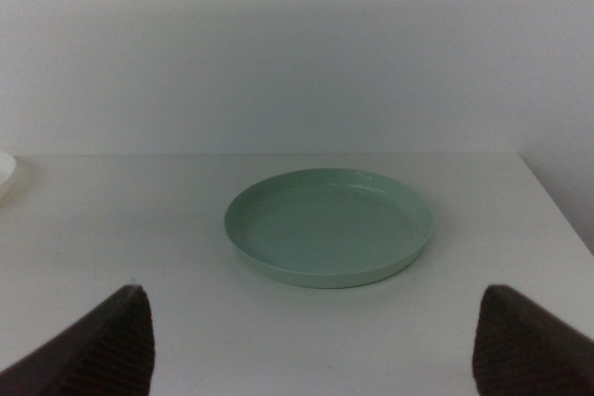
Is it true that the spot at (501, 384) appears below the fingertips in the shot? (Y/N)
Y
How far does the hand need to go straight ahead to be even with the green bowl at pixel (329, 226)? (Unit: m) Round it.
0.35
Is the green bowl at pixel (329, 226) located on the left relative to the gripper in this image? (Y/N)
N
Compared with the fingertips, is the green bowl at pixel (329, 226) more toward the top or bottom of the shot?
top
